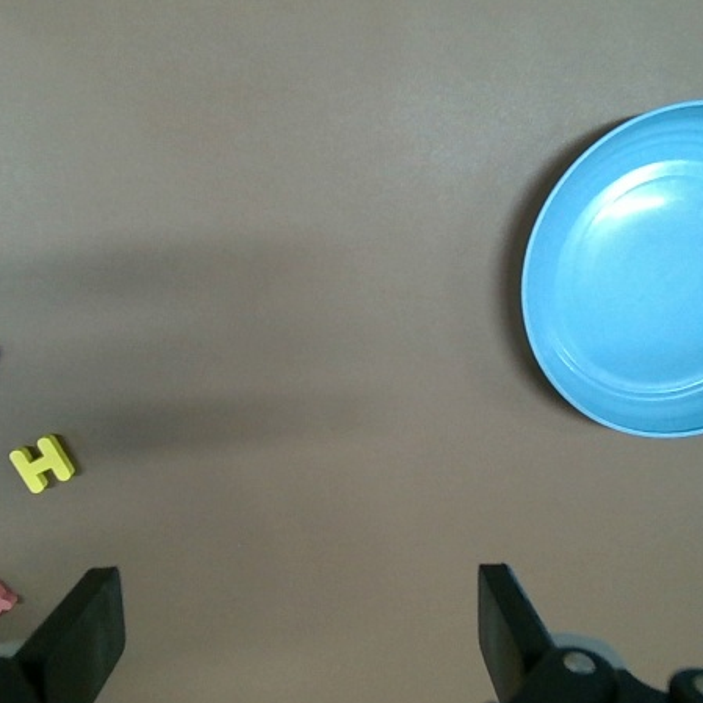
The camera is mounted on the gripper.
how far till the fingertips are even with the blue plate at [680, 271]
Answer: 21.8 centimeters
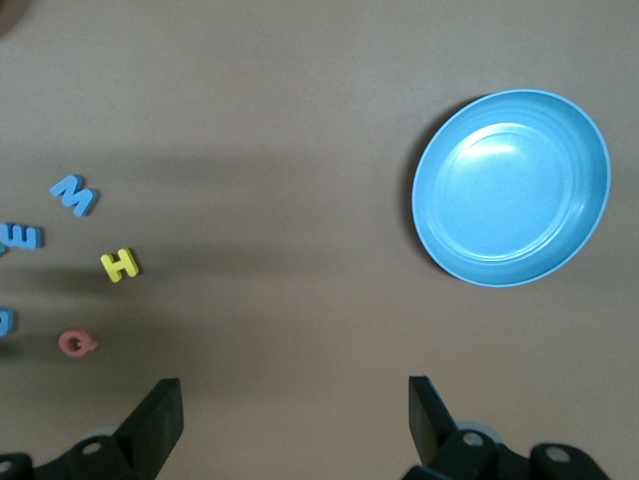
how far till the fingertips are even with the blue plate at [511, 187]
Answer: 24.8 centimeters
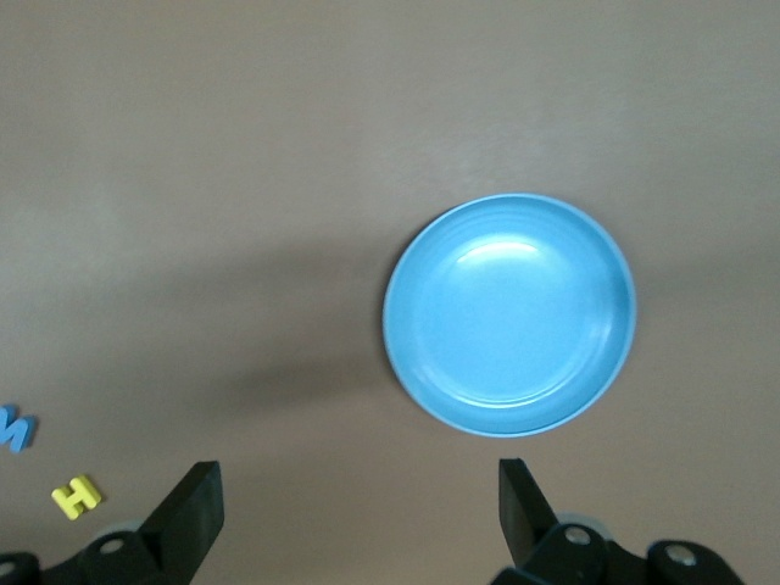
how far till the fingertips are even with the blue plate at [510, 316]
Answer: 23.2 centimeters
